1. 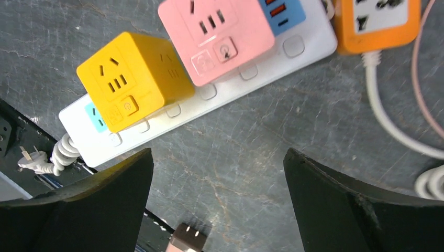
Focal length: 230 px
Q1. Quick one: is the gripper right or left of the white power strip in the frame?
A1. left

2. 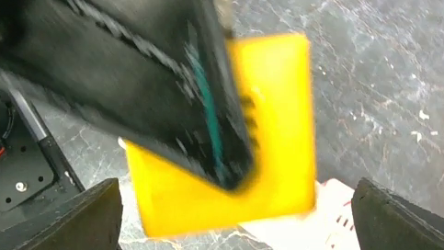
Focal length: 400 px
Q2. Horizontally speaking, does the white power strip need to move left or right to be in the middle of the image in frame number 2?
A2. left

